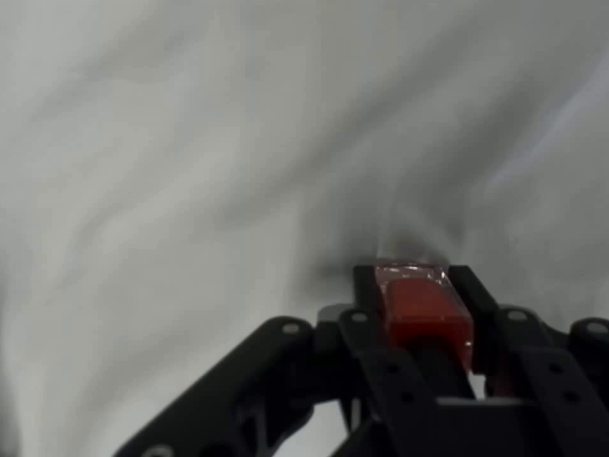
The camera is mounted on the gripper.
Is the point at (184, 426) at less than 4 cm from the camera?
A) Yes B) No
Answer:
B
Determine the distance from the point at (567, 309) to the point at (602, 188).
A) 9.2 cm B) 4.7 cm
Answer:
B
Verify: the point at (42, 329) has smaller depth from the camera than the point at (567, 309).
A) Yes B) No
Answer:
B
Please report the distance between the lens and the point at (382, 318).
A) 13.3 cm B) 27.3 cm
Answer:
A
